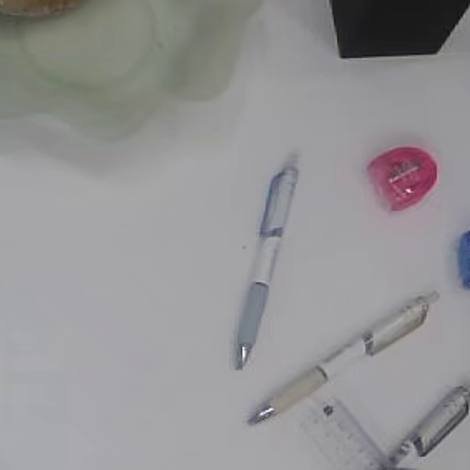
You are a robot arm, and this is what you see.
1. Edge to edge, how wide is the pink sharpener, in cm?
4.0
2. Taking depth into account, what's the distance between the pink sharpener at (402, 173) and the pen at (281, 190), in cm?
7.9
